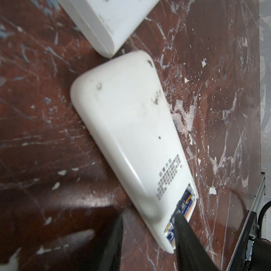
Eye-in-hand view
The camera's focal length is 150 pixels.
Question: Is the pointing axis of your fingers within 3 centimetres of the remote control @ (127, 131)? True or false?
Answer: false

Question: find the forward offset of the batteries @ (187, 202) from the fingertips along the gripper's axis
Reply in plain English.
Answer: Looking down the gripper's axis, the fingertips are behind the batteries @ (187, 202) by 2.5 centimetres.

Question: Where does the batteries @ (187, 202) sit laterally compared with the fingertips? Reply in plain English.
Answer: To be in line with the batteries @ (187, 202), the fingertips should slide 3.2 centimetres right.

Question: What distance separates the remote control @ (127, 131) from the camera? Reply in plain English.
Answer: The remote control @ (127, 131) is at a depth of 8.1 centimetres.

